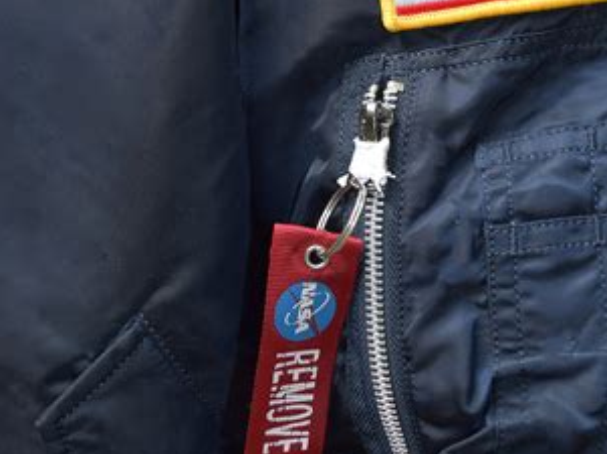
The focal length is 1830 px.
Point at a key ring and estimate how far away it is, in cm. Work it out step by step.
Position in the image: (353, 218)
Edges: (313, 269), (357, 182)
Size in the image = √((357 − 313)² + (269 − 182)²) = 97 px
True size ≈ 3.1 cm
Depth = focal length × true size ÷ size in the image = 1830 × 3.1 ÷ 97 = 58.5 cm
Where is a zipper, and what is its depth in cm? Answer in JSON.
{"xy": [376, 257], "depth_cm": 58.8}
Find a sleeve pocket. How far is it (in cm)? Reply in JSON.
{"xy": [597, 313], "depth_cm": 56.5}
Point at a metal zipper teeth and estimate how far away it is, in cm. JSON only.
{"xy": [380, 325], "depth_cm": 58.7}
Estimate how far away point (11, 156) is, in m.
0.593
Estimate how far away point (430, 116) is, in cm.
57.8
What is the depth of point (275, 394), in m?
0.607
